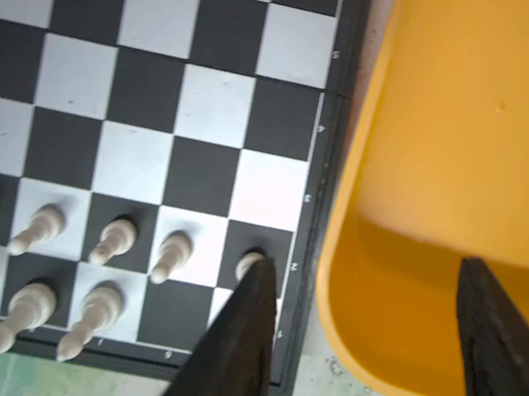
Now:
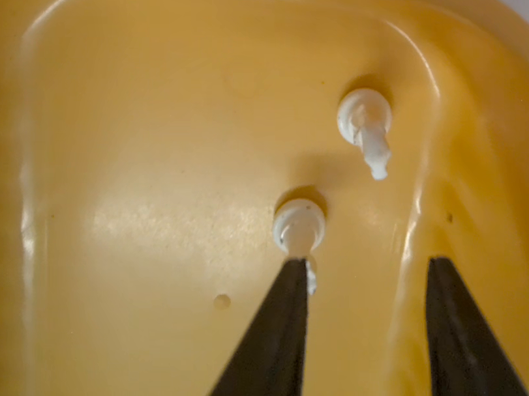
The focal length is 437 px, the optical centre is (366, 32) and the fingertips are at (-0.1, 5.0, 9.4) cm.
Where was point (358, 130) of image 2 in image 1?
out of view
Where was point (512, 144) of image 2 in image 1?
out of view
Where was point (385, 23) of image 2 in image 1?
out of view
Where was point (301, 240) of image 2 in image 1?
out of view
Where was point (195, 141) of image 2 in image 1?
[507, 3]
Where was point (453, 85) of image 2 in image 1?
out of view
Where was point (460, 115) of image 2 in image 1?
out of view
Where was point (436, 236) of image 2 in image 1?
out of view
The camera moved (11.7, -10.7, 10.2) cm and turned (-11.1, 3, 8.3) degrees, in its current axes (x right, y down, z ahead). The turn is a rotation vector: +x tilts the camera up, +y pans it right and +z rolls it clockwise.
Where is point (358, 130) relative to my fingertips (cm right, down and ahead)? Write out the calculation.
Match in image 1: out of view, so can't triangulate
Estimated depth ≈ 13.3 cm
Right of the camera ≈ -0.3 cm
Down from the camera ≈ 2.8 cm
From the fingertips = (right, down, depth) − fingertips = (-0.3, 2.8, 13.3) − (-0.1, 5.0, 9.4) = (-0.2, -2.2, 3.9) cm
Between the fingers? no
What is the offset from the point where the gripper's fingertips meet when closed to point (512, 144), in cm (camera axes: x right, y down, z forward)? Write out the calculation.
Match in image 1: out of view, so can't triangulate
Estimated depth ≈ 11.3 cm
Right of the camera ≈ 3.8 cm
Down from the camera ≈ 2.7 cm
From the fingertips = (right, down, depth) − fingertips = (3.8, 2.7, 11.3) − (-0.1, 5.0, 9.4) = (3.9, -2.3, 1.9) cm
Between the fingers? no
